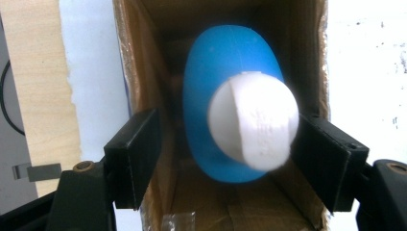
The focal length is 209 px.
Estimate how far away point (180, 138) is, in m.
0.260
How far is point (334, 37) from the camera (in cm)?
26.4
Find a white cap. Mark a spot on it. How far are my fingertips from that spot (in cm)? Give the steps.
Where the fingertips would meet: pixel (221, 129), depth ~ 11.4 cm
White cap: pixel (253, 123), depth ~ 6.7 cm
Forward = object depth - fingertip depth = 6.7 - 11.4 = -4.7 cm
Right of the fingertips ~ 0.6 cm
Down from the fingertips ~ -0.5 cm
Distance = sqrt(forward**2 + right**2 + down**2) = sqrt((-4.7)**2 + 0.6**2 + (-0.5)**2) = 4.8 cm
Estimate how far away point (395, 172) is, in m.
0.060
